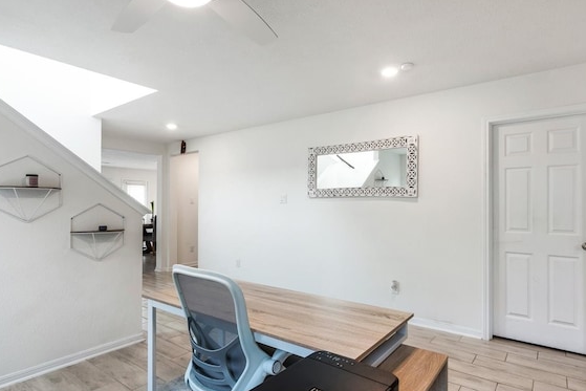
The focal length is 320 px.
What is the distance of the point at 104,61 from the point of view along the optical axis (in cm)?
258

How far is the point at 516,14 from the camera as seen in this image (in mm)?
1830

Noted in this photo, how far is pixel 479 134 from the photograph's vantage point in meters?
2.88

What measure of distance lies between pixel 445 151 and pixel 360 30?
1568 mm

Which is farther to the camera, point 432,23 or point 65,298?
point 65,298

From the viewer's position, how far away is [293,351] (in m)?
1.24

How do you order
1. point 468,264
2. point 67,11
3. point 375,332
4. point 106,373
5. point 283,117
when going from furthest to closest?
point 283,117 > point 468,264 > point 106,373 > point 67,11 > point 375,332

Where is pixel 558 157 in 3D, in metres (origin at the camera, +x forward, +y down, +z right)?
(2.59, -0.31, 2.20)

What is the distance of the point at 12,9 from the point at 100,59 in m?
0.63

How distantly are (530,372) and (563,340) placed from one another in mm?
575

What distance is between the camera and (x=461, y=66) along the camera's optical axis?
2527 mm

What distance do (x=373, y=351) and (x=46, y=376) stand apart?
7.90 feet

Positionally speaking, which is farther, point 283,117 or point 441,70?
point 283,117

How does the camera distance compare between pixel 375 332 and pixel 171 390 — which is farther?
pixel 171 390

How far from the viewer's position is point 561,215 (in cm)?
257

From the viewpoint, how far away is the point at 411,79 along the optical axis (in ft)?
9.20

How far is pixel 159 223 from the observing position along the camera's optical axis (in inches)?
230

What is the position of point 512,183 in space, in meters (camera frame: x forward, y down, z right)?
(2.78, -0.10, 1.95)

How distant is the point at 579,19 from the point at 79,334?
161 inches

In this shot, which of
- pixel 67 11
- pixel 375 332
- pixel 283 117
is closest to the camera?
pixel 375 332

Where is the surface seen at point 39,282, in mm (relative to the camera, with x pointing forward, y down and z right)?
(2393, 638, -1846)

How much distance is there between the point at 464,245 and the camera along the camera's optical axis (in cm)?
291

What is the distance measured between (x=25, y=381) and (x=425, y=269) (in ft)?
10.9
